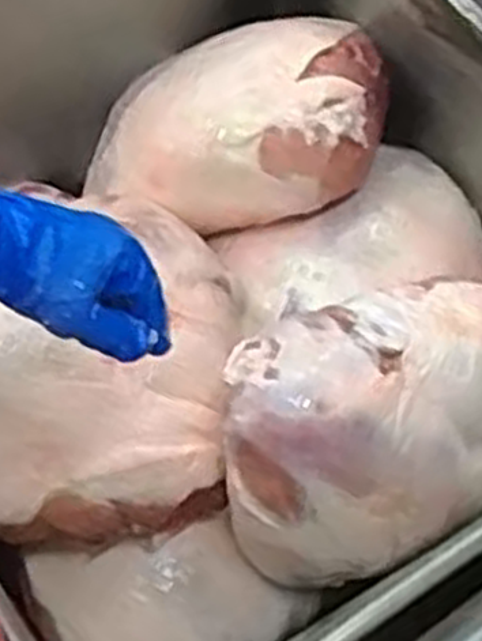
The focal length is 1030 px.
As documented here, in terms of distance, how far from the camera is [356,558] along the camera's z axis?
93.2cm

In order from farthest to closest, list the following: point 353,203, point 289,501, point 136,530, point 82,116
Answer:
point 82,116 > point 353,203 > point 136,530 > point 289,501

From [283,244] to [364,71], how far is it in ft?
0.644

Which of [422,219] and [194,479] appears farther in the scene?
[422,219]

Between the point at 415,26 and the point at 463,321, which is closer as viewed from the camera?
the point at 463,321

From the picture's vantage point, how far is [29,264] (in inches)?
23.97

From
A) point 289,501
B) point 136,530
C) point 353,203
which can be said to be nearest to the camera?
point 289,501

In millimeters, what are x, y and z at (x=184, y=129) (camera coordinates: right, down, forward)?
(-59, -198, 1060)

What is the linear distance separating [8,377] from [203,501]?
0.725ft

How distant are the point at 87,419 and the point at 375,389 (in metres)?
0.265

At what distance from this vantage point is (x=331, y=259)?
1057mm

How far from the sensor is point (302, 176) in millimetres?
1020

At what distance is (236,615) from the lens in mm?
1071

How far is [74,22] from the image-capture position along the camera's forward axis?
3.846 ft

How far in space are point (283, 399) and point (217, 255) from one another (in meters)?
0.307

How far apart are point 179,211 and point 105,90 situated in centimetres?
21.9

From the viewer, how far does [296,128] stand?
40.02 inches

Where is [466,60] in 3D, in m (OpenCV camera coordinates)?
(0.218, -0.253, 1.018)

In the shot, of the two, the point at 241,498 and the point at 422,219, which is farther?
the point at 422,219

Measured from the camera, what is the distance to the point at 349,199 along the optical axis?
108.9cm

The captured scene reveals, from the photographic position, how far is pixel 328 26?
1110 millimetres

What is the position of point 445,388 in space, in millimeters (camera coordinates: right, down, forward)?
(169, 56, 873)

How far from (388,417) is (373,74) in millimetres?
406
